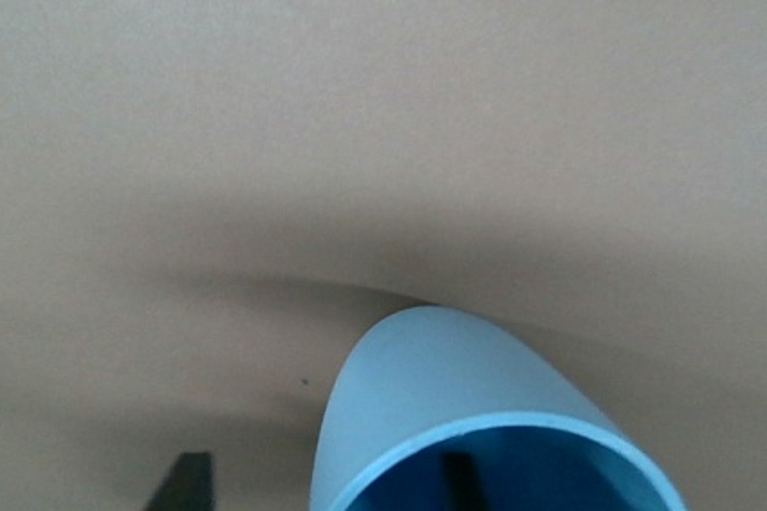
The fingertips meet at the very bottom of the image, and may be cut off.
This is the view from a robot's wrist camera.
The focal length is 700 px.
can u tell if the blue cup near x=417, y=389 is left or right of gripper Right
